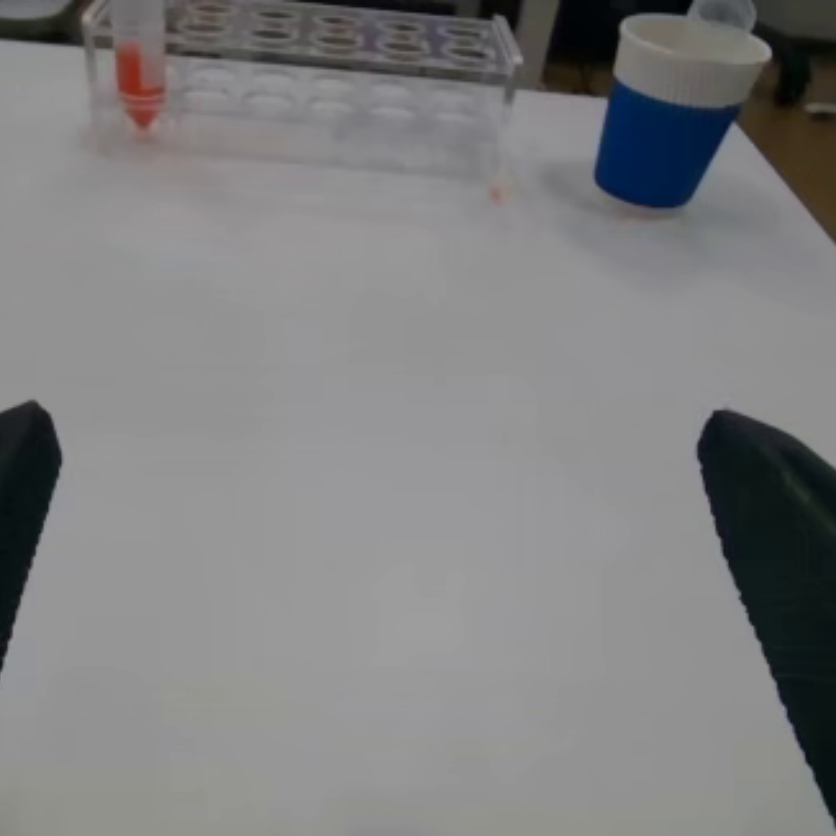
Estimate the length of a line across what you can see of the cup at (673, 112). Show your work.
Actual span: about 6.3 cm
Opposite edges: (610, 101), (728, 123)
Span in the image = sqrt((728 - 610)^2 + (123 - 101)^2) = 120 px
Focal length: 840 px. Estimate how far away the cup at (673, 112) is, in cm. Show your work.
Distance = focal length * actual span / span in the image = 840 * 6.3 / 120 = 44.1 cm
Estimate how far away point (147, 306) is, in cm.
38.3
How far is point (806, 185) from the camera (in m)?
2.276
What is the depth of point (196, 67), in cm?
48.8
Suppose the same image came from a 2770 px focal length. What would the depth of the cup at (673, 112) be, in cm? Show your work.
Distance = focal length * actual span / span in the image = 2770 * 6.3 / 120 = 145.4 cm
